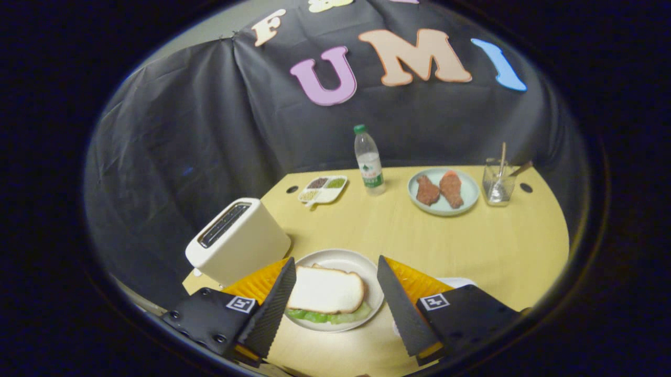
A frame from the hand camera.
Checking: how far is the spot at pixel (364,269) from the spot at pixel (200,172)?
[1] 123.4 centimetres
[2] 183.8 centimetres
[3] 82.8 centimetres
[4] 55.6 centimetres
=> 3
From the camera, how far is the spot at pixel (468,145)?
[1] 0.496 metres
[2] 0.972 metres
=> 1
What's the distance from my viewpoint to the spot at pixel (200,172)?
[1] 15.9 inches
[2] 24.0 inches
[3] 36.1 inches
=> 2
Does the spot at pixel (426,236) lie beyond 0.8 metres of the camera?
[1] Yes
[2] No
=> 2
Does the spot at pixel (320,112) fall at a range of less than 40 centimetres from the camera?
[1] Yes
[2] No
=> 2
